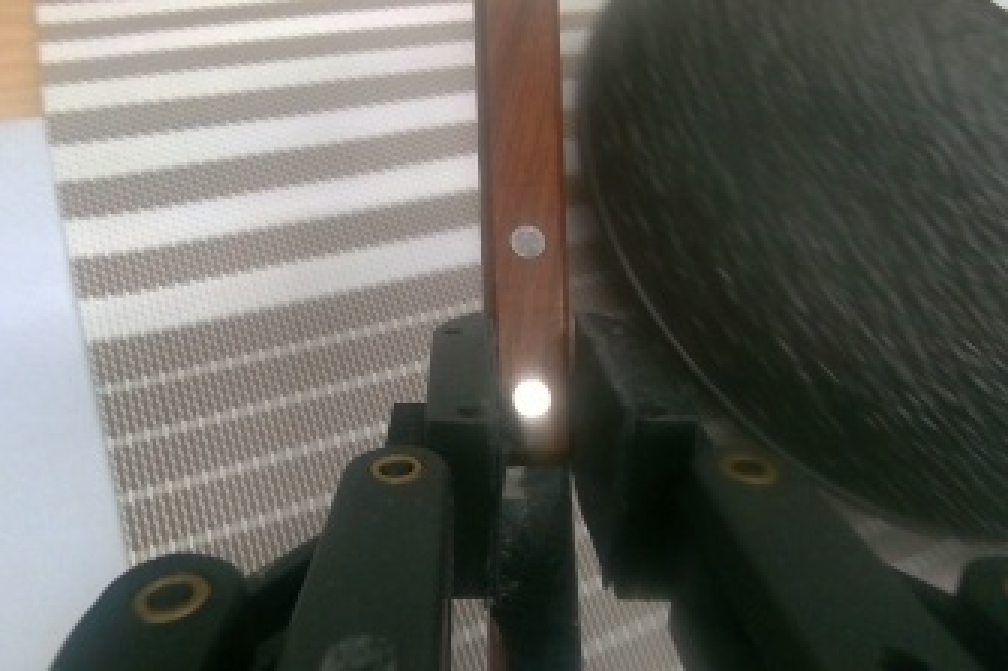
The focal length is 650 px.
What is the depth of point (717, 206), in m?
0.185
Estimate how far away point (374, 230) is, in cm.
17.7
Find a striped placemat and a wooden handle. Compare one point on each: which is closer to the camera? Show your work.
Striped placemat: at (260, 121), depth ≈ 18.1 cm
Wooden handle: at (540, 284), depth ≈ 10.2 cm
Comparison: 10.2 < 18.1
Closer to the camera: wooden handle
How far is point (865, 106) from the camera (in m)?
0.218
